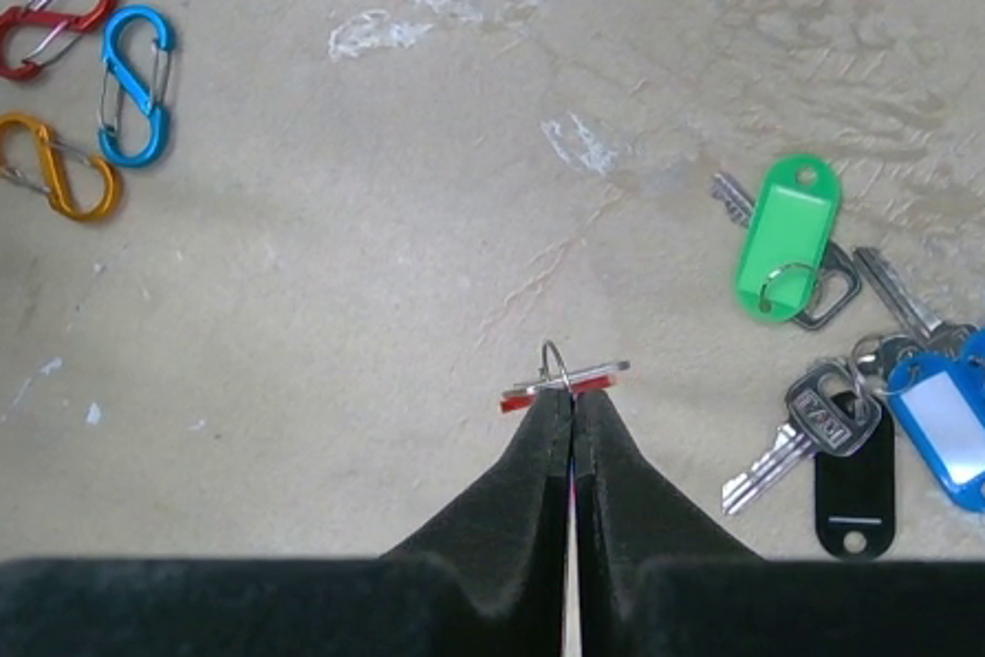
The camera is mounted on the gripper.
the green tag located at <801, 192>_width: 2.2 cm
depth of the silver key located at <939, 336>: 24.2 cm
physical length of the green tag located at <801, 192>: 4.9 cm
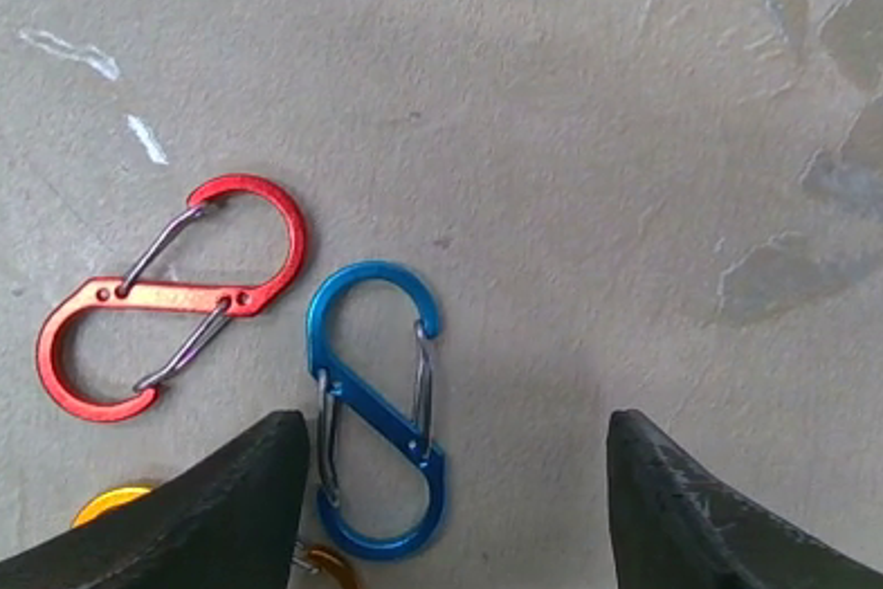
the blue carabiner located at <410, 435>_width: 1.9 cm
depth of the blue carabiner located at <410, 435>: 15.1 cm
physical length of the blue carabiner located at <410, 435>: 5.1 cm
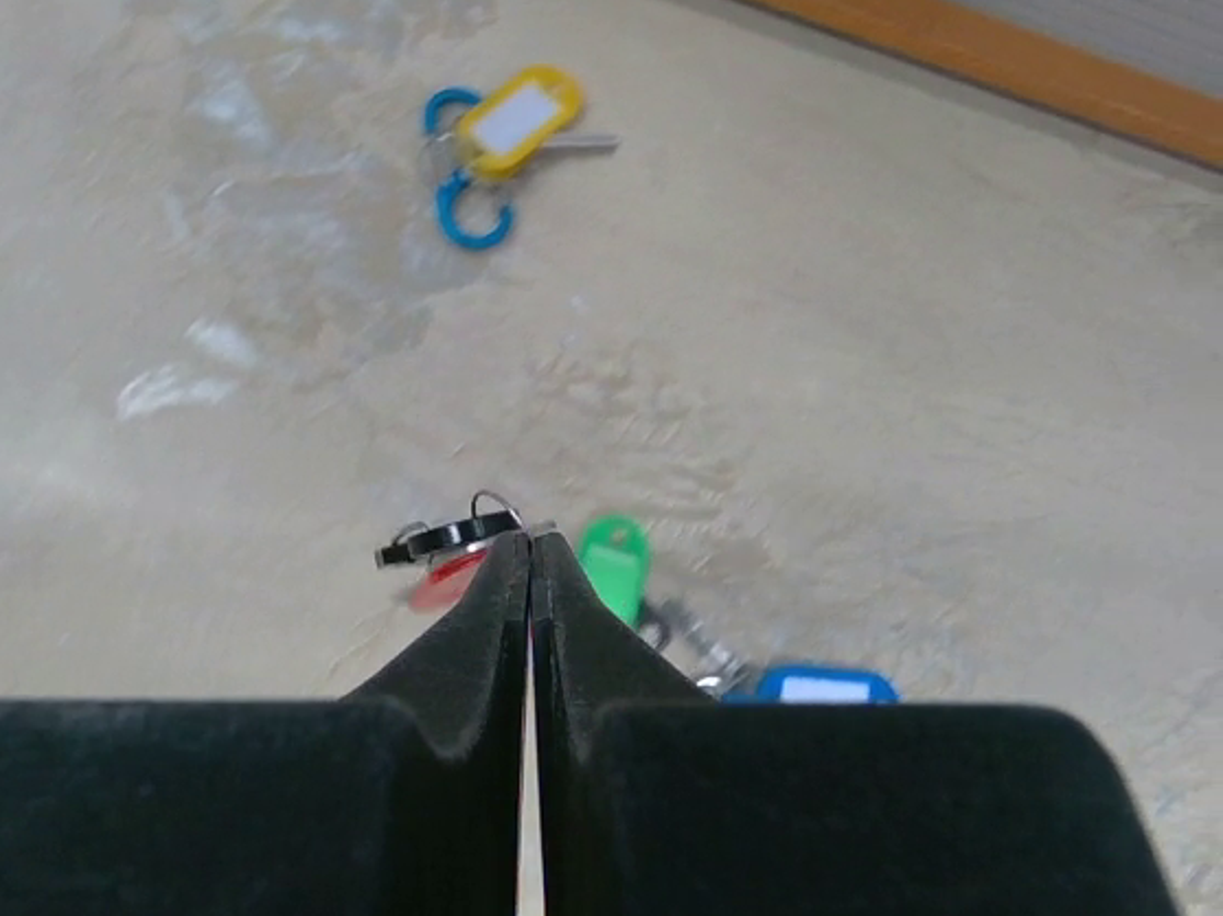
the yellow-tagged key located at <505, 130>_width: 2.2 cm
depth of the yellow-tagged key located at <505, 130>: 26.1 cm
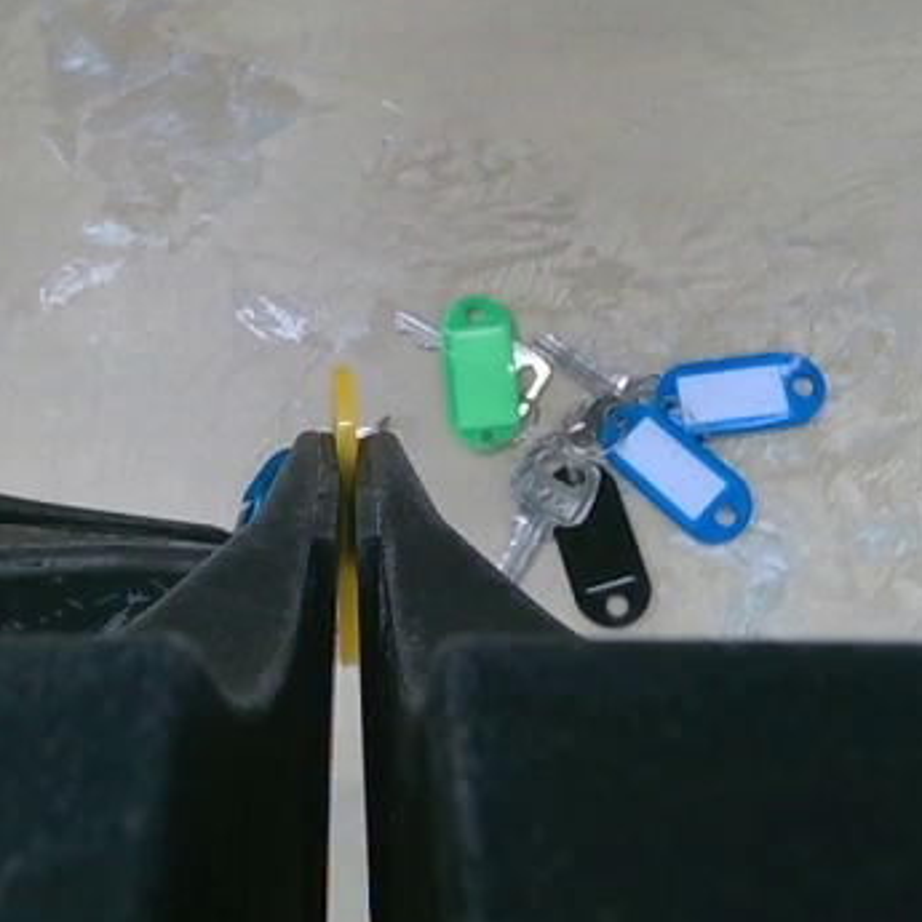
depth of the black tag located at <602, 559>: 30.4 cm
